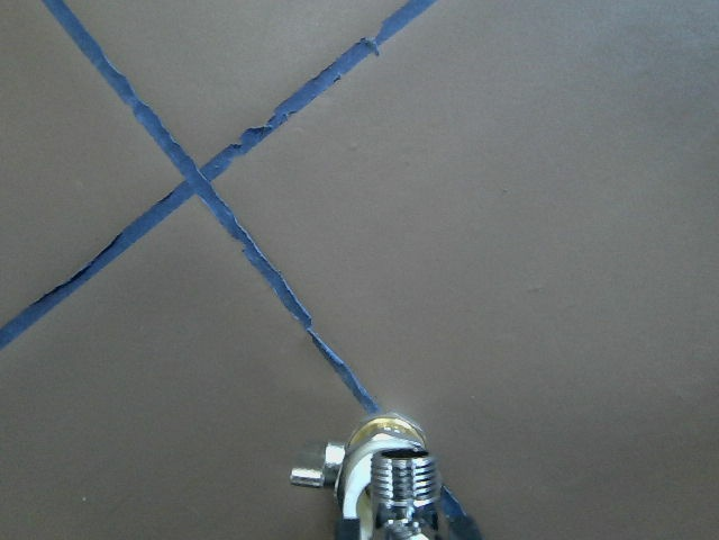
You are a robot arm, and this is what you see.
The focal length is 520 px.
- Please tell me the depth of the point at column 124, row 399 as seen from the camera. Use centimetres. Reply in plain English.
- Roughly 28.9cm.
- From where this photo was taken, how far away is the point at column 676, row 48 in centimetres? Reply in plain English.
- Around 29.1cm.
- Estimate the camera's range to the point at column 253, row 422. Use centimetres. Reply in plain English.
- The depth is 28.4cm.
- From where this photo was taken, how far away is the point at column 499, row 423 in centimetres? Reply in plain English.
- Roughly 27.8cm from the viewpoint.
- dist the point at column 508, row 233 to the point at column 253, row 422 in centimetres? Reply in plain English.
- 17.4cm
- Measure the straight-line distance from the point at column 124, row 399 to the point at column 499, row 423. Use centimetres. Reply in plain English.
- It comes to 20.6cm.
